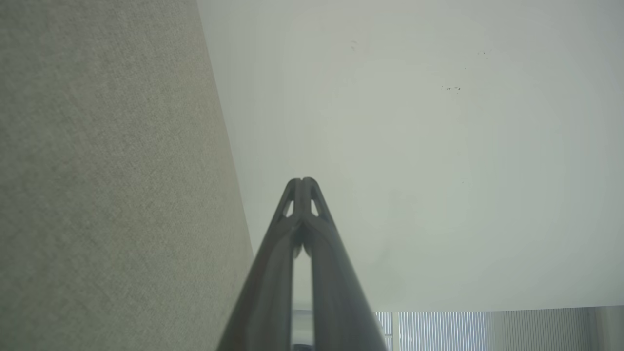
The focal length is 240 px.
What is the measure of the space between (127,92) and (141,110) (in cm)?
1.6

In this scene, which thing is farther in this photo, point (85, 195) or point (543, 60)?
point (543, 60)

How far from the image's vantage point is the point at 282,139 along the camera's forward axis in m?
0.634

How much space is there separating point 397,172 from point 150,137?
1.945ft

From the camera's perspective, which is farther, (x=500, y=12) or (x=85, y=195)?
(x=500, y=12)

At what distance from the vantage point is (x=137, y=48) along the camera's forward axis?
17.4 cm

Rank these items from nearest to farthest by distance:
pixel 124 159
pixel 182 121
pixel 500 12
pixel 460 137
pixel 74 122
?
pixel 74 122 < pixel 124 159 < pixel 182 121 < pixel 500 12 < pixel 460 137

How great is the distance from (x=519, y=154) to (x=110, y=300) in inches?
31.85

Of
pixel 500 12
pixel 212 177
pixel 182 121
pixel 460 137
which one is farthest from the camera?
pixel 460 137

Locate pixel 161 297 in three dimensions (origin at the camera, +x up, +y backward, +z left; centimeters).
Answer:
(-10.8, -19.3, 12.5)

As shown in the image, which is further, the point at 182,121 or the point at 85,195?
the point at 182,121

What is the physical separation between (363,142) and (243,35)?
0.375m

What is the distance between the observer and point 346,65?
53.3 cm

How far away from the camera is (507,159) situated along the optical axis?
603mm

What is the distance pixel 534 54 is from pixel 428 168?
1.089ft

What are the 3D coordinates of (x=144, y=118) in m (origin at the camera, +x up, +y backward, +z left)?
(0.038, -0.180, 0.129)

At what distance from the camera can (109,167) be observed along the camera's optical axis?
150 millimetres

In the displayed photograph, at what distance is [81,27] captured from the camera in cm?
13.1

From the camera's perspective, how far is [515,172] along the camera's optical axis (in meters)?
0.618

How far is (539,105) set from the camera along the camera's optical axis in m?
0.536

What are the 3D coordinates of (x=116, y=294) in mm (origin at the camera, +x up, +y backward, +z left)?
(-85, -153, 131)

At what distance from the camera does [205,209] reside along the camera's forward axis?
0.268m

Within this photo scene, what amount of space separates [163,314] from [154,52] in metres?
0.220
